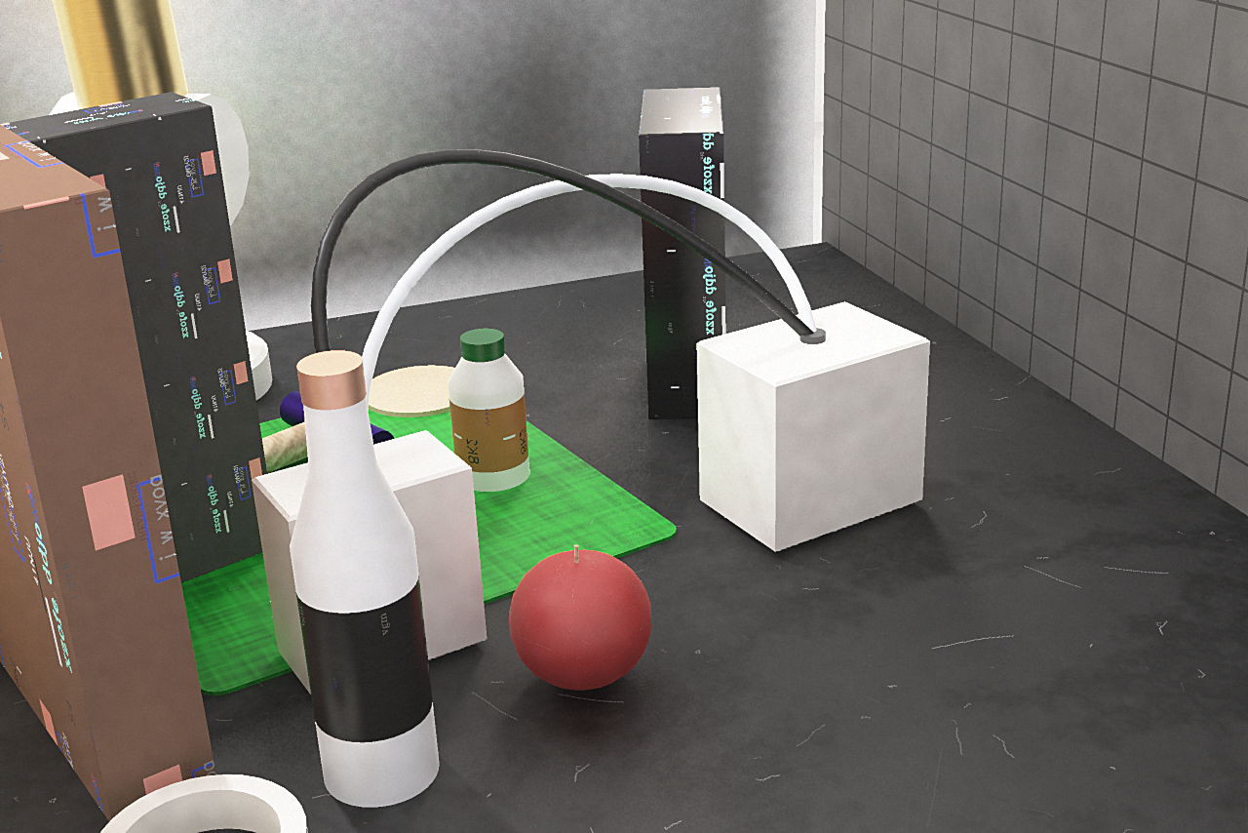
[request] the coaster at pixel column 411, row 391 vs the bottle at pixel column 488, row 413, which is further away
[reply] The coaster.
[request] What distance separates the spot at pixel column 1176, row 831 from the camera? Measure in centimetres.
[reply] Around 74.5 centimetres.
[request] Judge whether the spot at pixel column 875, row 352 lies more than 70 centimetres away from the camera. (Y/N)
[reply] Y.
